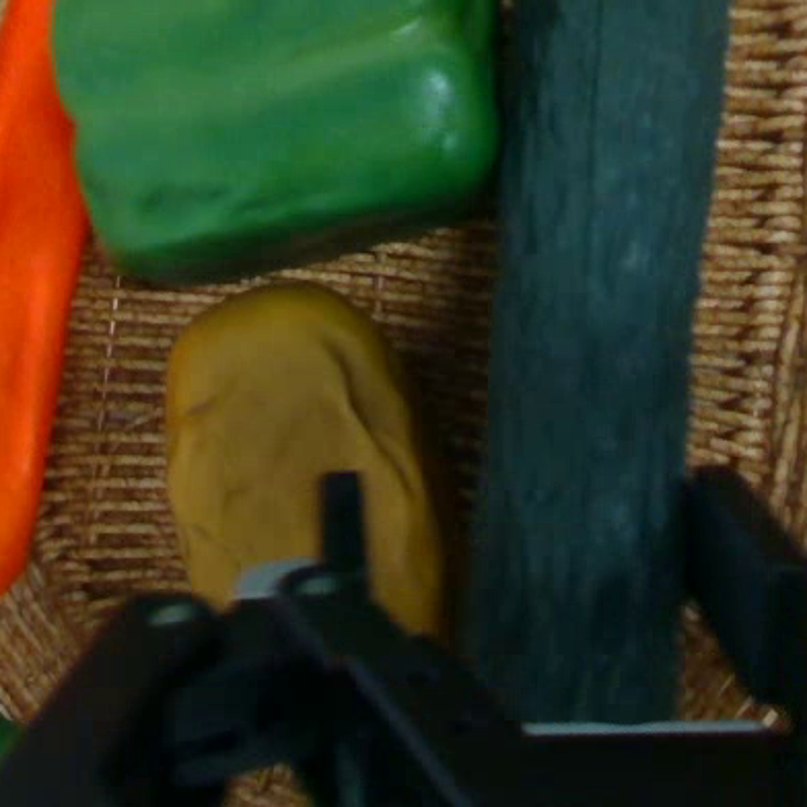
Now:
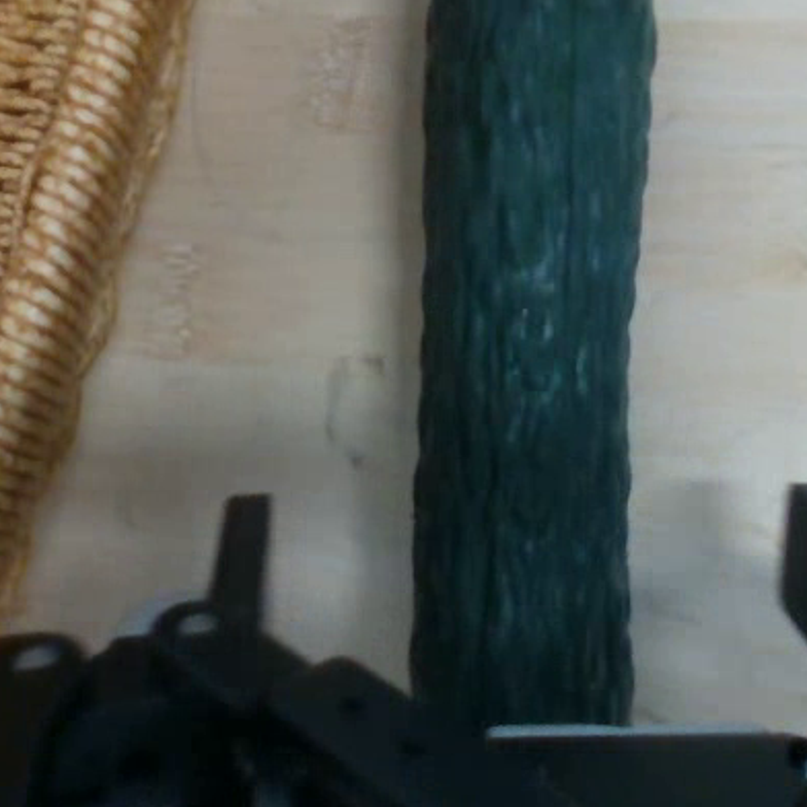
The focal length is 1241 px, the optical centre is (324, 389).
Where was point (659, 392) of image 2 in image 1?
out of view
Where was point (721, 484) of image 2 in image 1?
out of view
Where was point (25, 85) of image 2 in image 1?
[781, 24]
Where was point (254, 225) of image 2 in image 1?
out of view
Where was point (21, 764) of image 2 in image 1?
on the gripper
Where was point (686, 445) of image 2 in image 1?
out of view
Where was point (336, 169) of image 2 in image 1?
out of view
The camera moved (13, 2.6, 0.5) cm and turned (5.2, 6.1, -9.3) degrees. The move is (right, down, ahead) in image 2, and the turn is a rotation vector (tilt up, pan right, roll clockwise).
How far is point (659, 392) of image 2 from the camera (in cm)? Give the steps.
Match in image 1: out of view, so can't triangulate
Estimated depth ≈ 22.4 cm
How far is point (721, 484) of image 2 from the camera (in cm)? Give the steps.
Match in image 1: out of view, so can't triangulate
Estimated depth ≈ 22.0 cm
